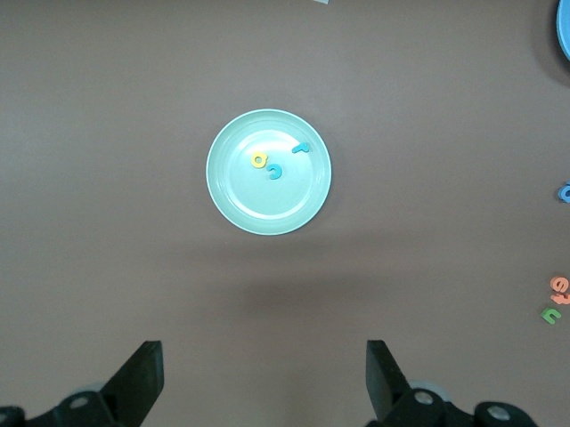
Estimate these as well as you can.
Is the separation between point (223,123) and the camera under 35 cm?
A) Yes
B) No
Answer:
B)
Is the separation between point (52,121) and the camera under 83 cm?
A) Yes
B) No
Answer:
A)
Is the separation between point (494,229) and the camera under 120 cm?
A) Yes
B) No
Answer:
A)
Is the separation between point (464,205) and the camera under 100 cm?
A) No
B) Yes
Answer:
B)
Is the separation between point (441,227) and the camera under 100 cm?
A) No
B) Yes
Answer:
B)
